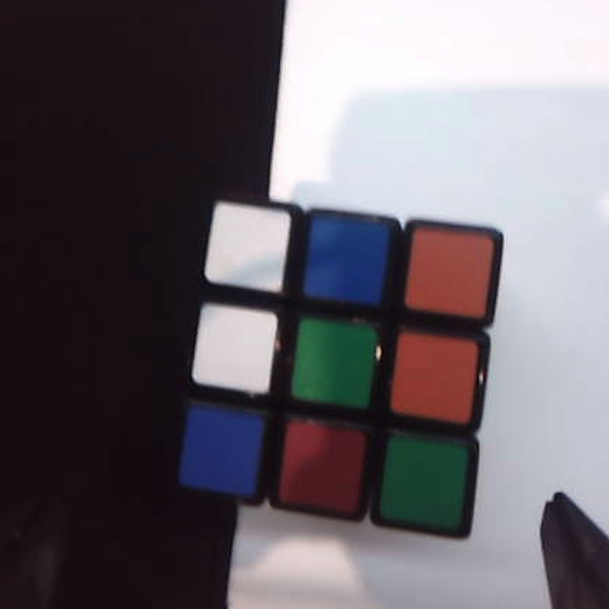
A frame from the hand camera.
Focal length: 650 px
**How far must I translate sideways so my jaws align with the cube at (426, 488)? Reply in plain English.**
Just about 1.9 cm right.

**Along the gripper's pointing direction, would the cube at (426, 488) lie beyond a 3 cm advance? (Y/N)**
N.

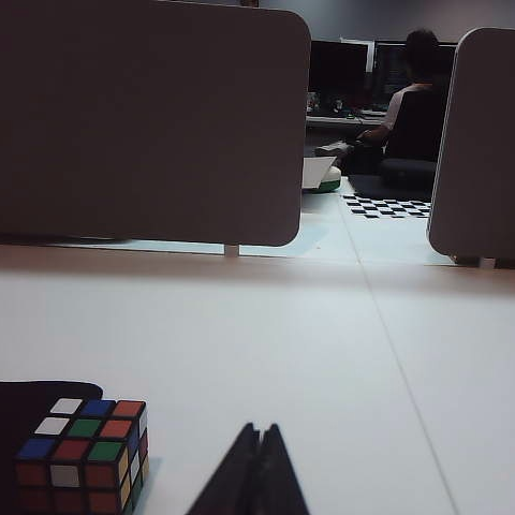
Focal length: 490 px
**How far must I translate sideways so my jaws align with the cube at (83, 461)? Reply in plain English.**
Just about 11.8 cm left.

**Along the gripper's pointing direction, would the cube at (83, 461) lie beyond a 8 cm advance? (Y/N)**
Y.

